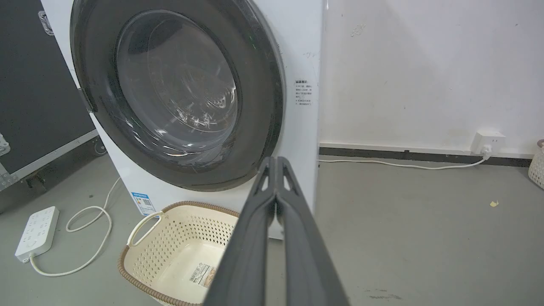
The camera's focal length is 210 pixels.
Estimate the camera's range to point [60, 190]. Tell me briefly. Measured from the camera, point [60, 190] is 976 mm away.
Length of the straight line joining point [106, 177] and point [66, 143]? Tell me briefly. Point [106, 177] and point [66, 143] sit about 267 mm from each other.
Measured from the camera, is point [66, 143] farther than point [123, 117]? yep
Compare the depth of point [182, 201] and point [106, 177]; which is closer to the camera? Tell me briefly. Between point [106, 177] and point [182, 201], the nearer to the camera turns out to be point [182, 201].
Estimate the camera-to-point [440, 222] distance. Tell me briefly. The depth of point [440, 222] is 664 mm.
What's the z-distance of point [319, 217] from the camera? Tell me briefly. The depth of point [319, 217] is 731 mm.
